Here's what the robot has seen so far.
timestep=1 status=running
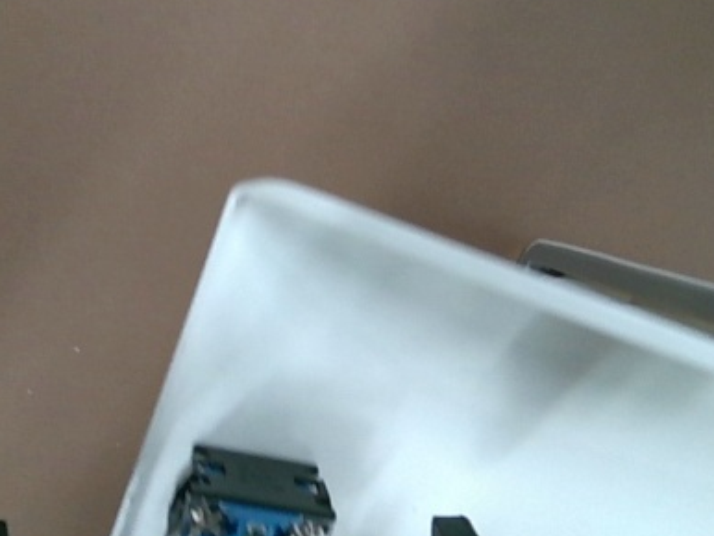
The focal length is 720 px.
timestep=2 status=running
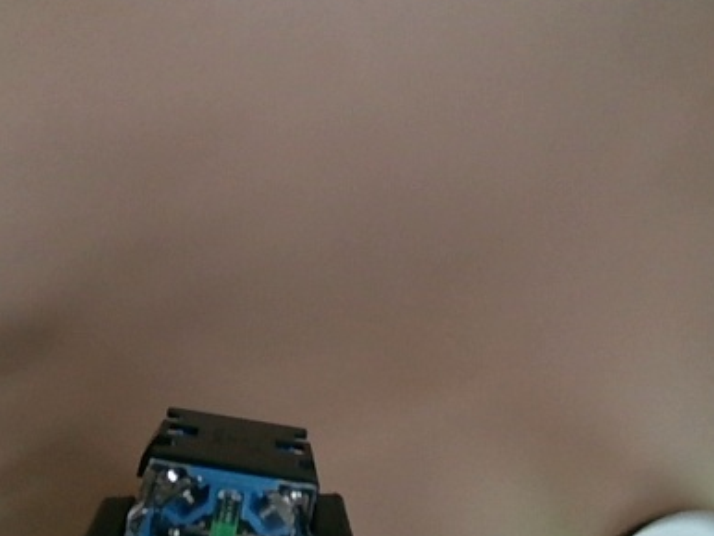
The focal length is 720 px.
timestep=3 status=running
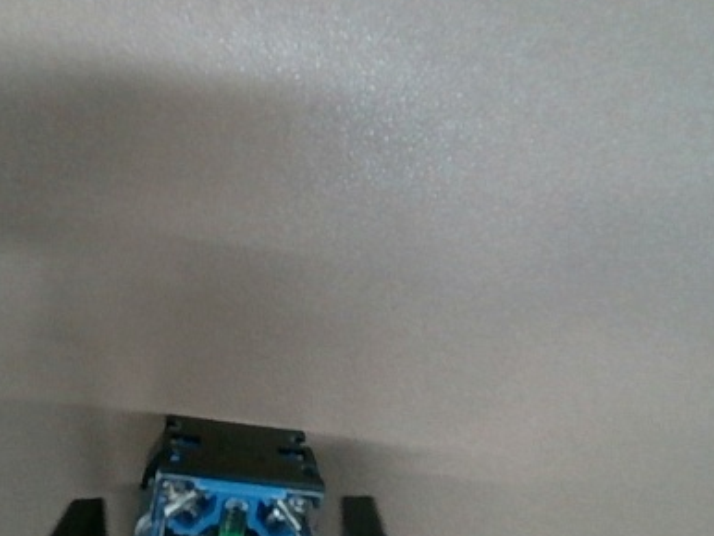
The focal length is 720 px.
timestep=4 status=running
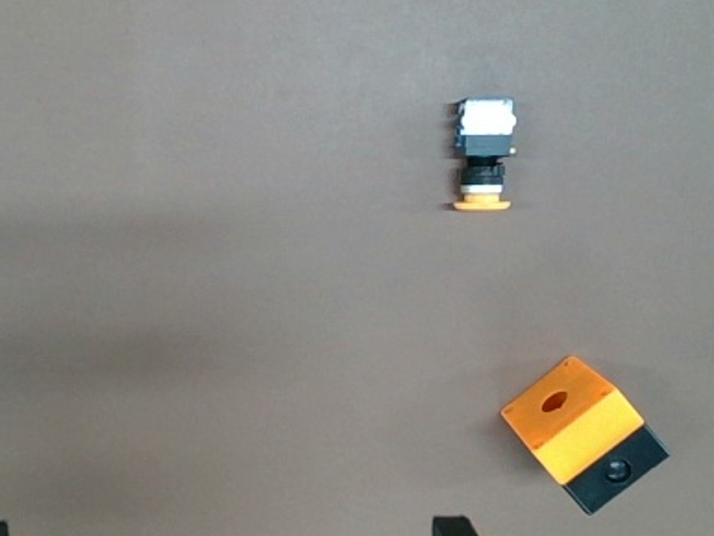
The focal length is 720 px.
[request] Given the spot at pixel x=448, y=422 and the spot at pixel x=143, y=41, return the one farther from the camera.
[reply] spot at pixel x=448, y=422
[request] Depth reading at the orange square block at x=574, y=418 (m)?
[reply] 0.507
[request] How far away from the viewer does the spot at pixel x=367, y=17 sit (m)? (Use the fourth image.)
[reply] 0.502
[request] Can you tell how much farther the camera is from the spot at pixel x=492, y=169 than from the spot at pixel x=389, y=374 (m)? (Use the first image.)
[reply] 0.212
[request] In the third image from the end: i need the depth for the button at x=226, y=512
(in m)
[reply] 0.139
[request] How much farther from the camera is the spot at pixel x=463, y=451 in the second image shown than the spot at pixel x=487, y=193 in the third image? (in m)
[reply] 0.493
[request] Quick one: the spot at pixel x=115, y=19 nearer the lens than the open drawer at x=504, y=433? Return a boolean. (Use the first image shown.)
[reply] false
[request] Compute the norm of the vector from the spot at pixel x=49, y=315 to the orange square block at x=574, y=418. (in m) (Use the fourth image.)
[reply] 0.384
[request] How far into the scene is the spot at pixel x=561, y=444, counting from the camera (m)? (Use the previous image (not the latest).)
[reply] 0.171
